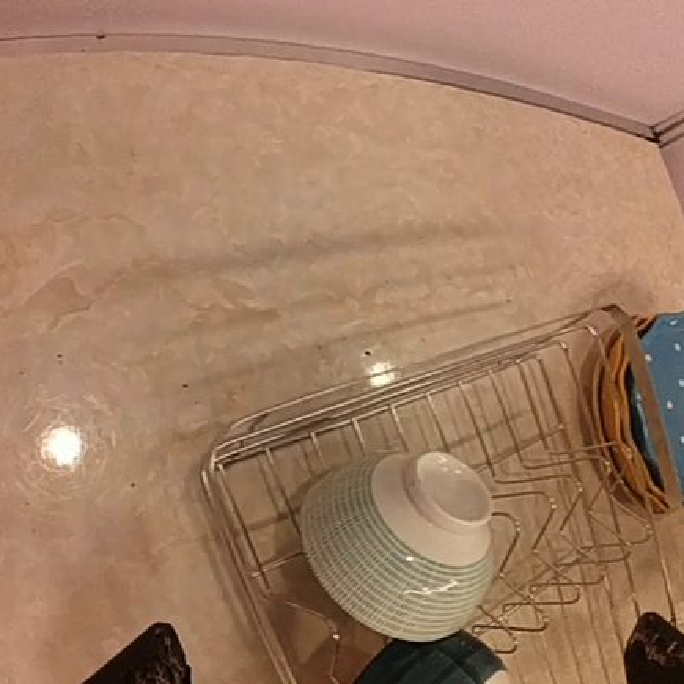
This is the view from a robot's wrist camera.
range to the bowl located at (393, 525) (centimeters): 25
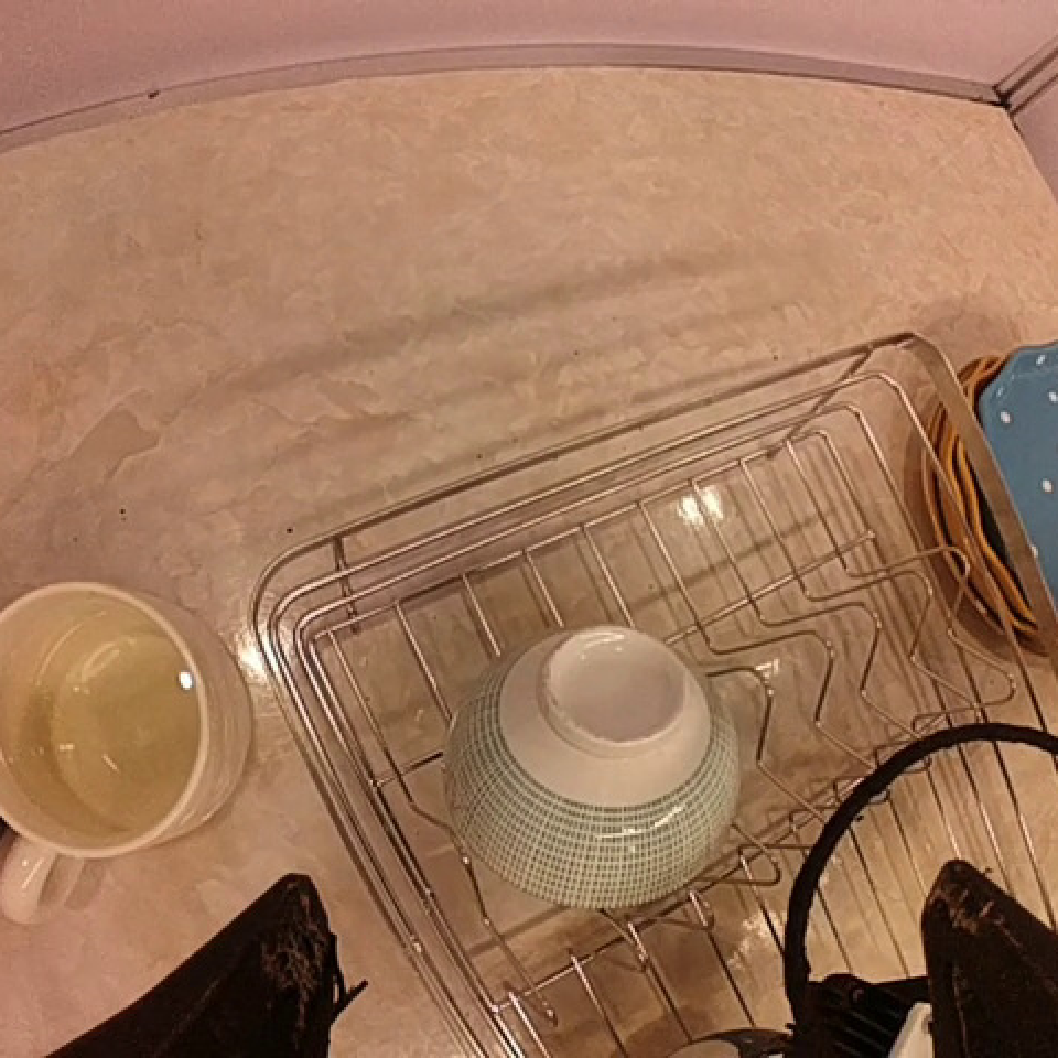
range to the cream mug located at (106, 704) (centimeters): 27
